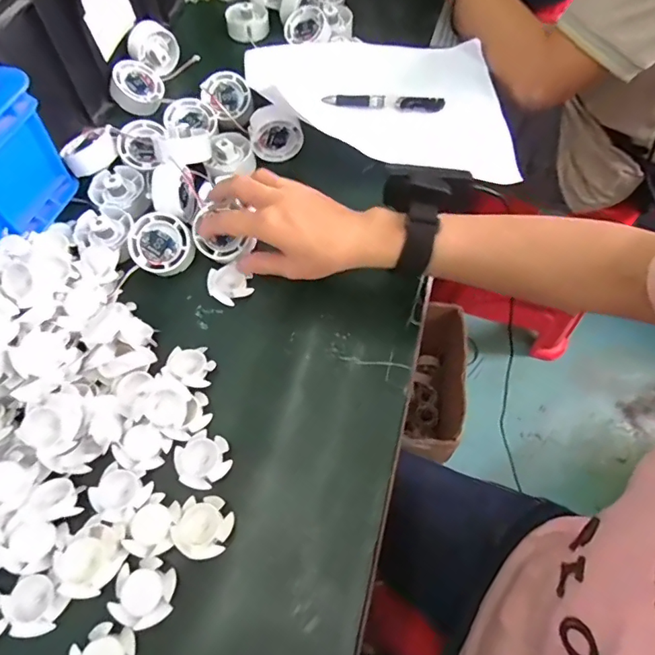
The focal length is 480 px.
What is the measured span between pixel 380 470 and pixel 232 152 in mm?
346

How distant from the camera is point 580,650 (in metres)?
0.234

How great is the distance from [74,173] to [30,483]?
0.310m

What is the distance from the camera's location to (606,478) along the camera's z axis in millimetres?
1075

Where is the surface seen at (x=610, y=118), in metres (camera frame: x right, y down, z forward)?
(0.403, -0.298, 0.679)

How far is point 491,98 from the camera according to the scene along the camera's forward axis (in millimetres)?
566

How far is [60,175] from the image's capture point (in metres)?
0.475

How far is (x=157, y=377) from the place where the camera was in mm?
376

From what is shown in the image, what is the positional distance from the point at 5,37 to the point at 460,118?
0.462m

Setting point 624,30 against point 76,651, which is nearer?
point 76,651

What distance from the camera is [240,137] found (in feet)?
1.658

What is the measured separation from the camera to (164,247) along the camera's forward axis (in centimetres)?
43.2

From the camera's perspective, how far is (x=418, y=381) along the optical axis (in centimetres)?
111.7

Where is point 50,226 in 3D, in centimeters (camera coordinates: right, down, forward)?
(-26.8, -9.7, 46.0)

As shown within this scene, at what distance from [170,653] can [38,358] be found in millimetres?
224

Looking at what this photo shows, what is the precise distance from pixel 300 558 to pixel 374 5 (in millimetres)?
740

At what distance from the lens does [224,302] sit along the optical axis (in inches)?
16.89

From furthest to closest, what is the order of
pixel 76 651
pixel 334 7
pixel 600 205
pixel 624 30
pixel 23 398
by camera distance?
1. pixel 600 205
2. pixel 334 7
3. pixel 624 30
4. pixel 23 398
5. pixel 76 651

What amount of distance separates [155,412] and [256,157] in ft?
0.969

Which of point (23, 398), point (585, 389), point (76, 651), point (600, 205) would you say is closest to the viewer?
point (76, 651)

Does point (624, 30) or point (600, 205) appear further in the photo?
point (600, 205)

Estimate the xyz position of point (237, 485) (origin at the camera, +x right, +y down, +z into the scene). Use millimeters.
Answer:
(-67, 118, 353)

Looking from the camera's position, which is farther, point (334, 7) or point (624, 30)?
point (334, 7)
